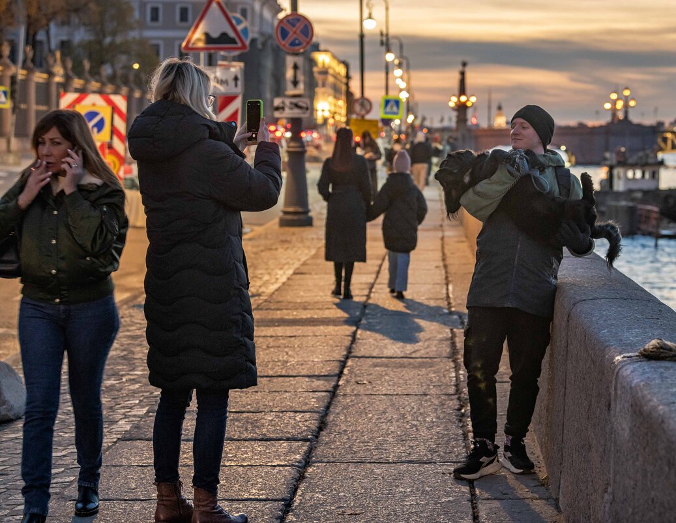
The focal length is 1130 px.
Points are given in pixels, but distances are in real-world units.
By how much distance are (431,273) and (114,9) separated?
211 ft

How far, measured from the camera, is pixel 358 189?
1118cm

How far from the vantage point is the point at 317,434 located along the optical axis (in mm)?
5715

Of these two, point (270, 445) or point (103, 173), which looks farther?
point (270, 445)

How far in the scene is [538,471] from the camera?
5047 millimetres

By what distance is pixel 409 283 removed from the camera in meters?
12.4

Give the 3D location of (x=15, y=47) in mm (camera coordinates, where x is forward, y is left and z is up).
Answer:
(75438, 21408, 14171)

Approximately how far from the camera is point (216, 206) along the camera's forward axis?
4086mm

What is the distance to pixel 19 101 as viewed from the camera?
5459 centimetres

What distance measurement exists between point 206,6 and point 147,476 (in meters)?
8.19

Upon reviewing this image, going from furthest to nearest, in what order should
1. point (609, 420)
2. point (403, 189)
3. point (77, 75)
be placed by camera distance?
1. point (77, 75)
2. point (403, 189)
3. point (609, 420)

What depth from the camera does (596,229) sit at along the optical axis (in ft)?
16.4

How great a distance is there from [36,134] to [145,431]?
1931mm

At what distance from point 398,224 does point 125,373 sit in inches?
169

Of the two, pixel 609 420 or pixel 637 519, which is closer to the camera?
pixel 637 519

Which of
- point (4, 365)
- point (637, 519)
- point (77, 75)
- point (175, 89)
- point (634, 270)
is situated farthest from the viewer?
point (77, 75)

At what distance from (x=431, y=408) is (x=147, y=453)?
1.67 meters

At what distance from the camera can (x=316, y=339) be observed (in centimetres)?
866

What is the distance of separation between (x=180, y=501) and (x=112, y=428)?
181cm

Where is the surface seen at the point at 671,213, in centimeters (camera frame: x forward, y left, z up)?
(6769, -1987, 284)

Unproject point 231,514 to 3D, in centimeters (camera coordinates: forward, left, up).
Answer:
(439, 41, -98)

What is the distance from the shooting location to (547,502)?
179 inches

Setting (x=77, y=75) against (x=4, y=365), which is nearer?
(x=4, y=365)
